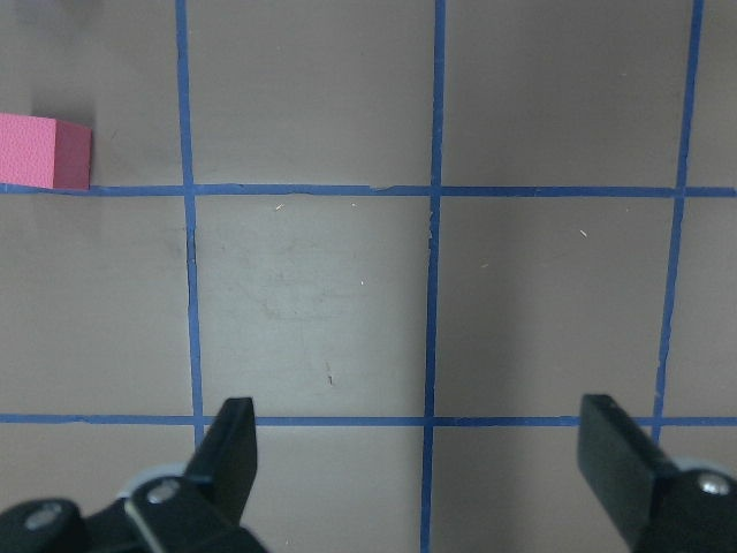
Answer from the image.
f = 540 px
**Is the pinkish red block at column 44, row 152 to the gripper's left or to its right?**
left

**Give the depth of the pinkish red block at column 44, row 152 relative to the camera.**
approx. 0.458 metres

